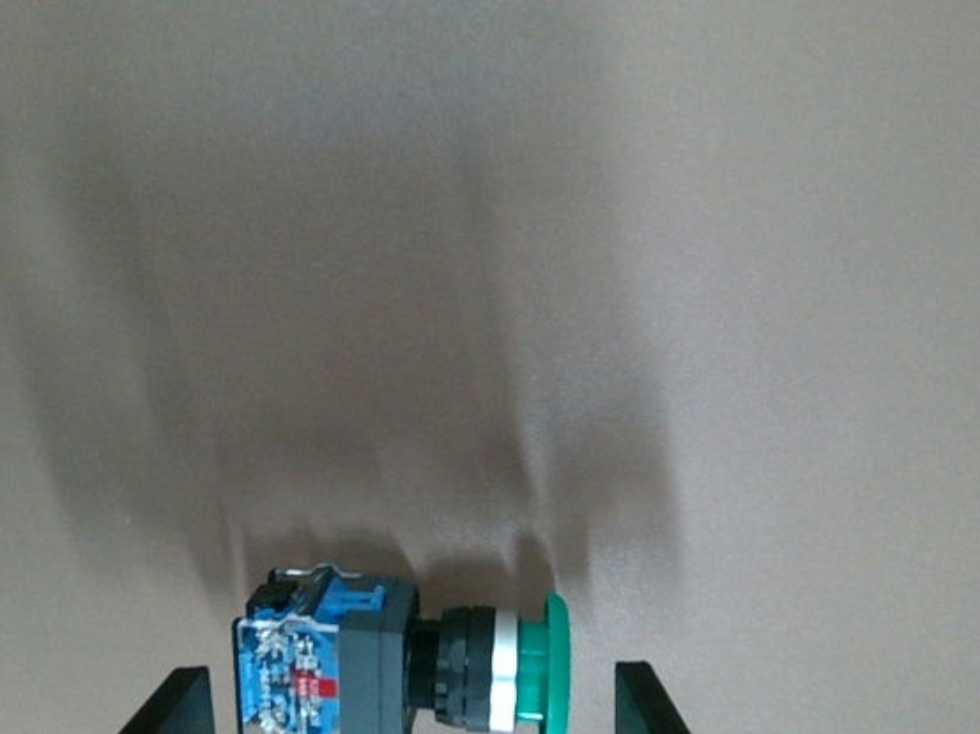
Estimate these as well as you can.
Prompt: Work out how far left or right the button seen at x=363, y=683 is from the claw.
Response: Compared with the fingertips, the button seen at x=363, y=683 sits off to the side by 1.1cm left.

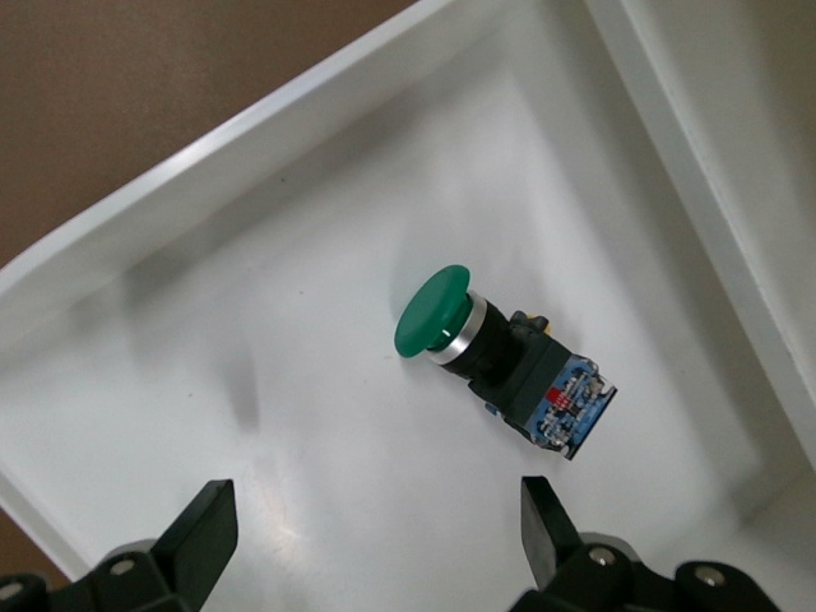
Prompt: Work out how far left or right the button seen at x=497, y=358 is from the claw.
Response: Compared with the fingertips, the button seen at x=497, y=358 sits off to the side by 4.2cm right.

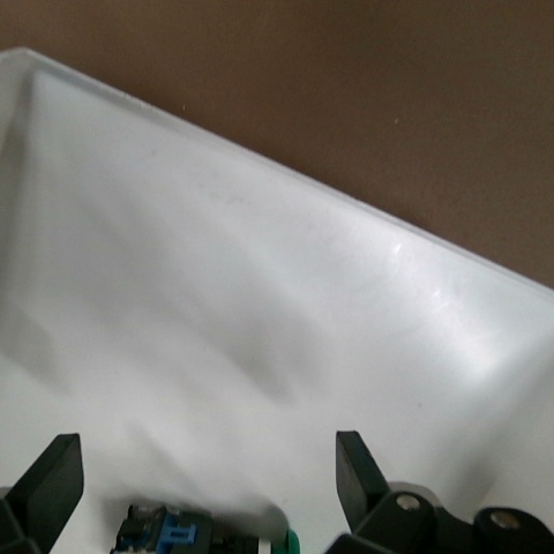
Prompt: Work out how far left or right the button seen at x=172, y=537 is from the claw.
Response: Compared with the fingertips, the button seen at x=172, y=537 sits off to the side by 1.7cm left.

